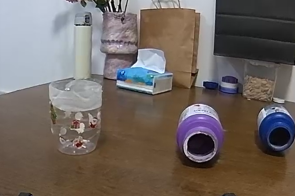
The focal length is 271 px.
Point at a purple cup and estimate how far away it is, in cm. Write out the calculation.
Position in the image: (198, 134)
Opposite edges: (175, 134), (223, 134)
Apparent size = 223 - 175 = 48 px
Actual size ≈ 6.1 cm
Distance = focal length · actual size / apparent size = 271 · 6.1 / 48 = 34.4 cm
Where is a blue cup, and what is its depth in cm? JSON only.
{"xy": [275, 127], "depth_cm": 35.5}
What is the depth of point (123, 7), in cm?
95.3
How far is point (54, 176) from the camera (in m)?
0.299
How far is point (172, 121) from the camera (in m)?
0.514
